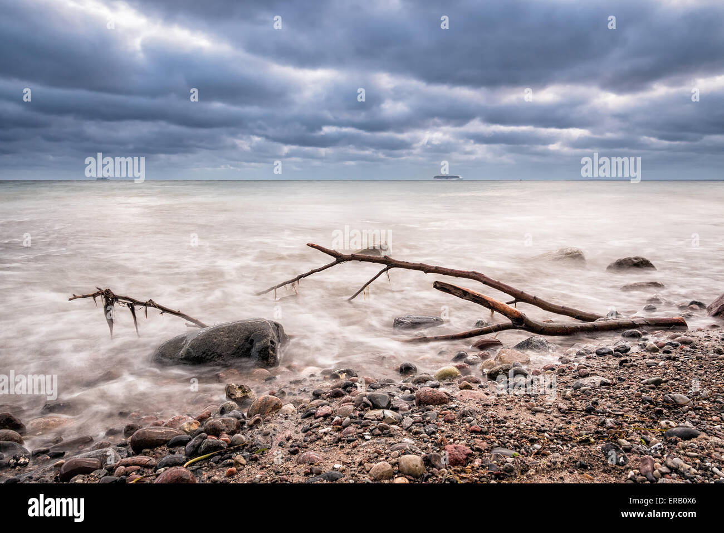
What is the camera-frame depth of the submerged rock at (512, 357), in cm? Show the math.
Edge pixels: (495, 358), (530, 358)
True span across the line of sight ≈ 33.6 cm
Apparent span = 530 − 495 = 35 px
Focal length ≈ 400 px
Depth = focal length × true span / apparent span = 400 × 33.6 / 35 = 384.0 cm
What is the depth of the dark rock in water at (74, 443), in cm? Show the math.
Edge pixels: (50, 450), (92, 438)
True span across the line of sight ≈ 31.6 cm
Apparent span = √((92 − 50)² + (450 − 438)²) = 44 px
Depth = focal length × true span / apparent span = 400 × 31.6 / 44 = 287.3 cm
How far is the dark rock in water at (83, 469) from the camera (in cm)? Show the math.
Edge pixels: (59, 476), (101, 461)
True span across the line of sight ≈ 26.2 cm
Apparent span = √((101 − 59)² + (476 − 461)²) = 45 px
Depth = focal length × true span / apparent span = 400 × 26.2 / 45 = 232.9 cm
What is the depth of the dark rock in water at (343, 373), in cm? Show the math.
Edge pixels: (329, 375), (358, 375)
True span across the line of sight ≈ 27.2 cm
Apparent span = 358 − 329 = 29 px
Depth = focal length × true span / apparent span = 400 × 27.2 / 29 = 375.2 cm
